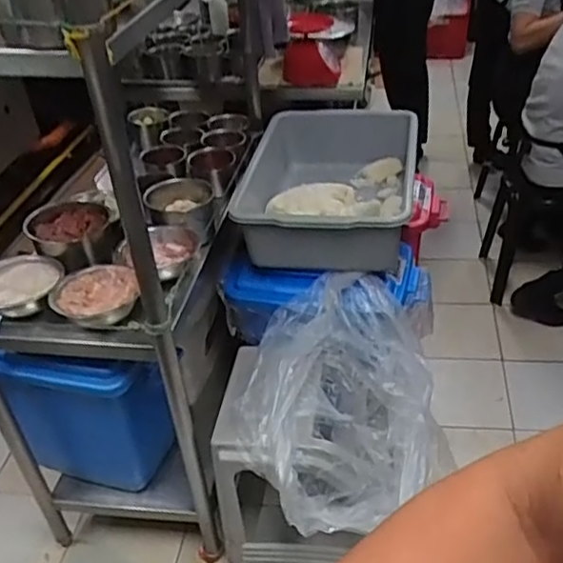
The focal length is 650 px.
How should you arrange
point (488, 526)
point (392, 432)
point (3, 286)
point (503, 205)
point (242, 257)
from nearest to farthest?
1. point (488, 526)
2. point (3, 286)
3. point (392, 432)
4. point (242, 257)
5. point (503, 205)

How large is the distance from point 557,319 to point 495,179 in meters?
0.825

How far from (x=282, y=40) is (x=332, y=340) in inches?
32.96

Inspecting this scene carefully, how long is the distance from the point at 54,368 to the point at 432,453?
2.730ft

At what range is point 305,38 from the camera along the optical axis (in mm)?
1930

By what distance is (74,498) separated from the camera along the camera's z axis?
1.606 meters

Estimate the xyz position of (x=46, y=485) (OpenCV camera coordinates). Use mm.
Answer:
(-563, 491, 1584)

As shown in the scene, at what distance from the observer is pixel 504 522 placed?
1.266 ft

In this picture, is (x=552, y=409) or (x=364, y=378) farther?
(x=552, y=409)

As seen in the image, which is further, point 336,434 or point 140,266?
point 336,434

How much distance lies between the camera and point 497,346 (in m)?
2.130

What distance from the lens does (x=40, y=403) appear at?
4.714 feet

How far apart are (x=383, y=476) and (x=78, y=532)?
2.823ft

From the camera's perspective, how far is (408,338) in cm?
151.6

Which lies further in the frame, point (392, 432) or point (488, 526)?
point (392, 432)

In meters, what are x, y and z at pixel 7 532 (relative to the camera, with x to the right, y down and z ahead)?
(-0.744, 0.683, 1.796)

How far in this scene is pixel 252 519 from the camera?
174.9 centimetres

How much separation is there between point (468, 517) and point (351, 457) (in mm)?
1014

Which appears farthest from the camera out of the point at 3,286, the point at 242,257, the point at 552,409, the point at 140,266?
the point at 552,409

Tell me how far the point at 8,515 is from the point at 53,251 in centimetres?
90.2

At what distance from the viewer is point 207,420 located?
1.929 m

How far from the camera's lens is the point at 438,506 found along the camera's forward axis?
413 mm

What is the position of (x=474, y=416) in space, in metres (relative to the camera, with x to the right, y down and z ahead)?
(0.581, 0.406, 1.888)
